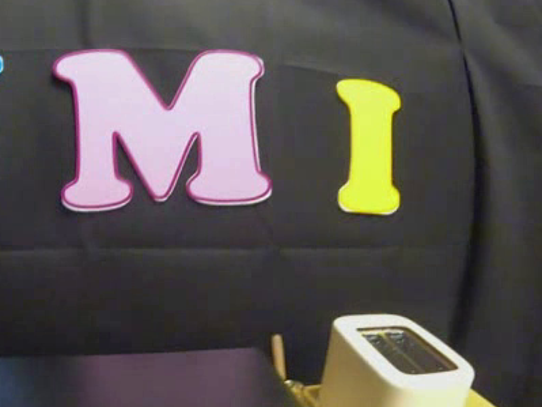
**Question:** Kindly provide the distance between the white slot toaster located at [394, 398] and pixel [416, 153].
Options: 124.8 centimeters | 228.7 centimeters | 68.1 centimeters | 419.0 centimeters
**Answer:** 68.1 centimeters

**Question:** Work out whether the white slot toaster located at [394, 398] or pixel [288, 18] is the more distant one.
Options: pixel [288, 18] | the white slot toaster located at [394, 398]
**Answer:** pixel [288, 18]

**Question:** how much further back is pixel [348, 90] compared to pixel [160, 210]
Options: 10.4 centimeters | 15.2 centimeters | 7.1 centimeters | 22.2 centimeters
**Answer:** 15.2 centimeters

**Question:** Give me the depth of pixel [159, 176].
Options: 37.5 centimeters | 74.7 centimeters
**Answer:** 74.7 centimeters

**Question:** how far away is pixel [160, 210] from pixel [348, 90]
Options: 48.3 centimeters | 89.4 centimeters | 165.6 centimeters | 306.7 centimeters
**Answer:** 48.3 centimeters

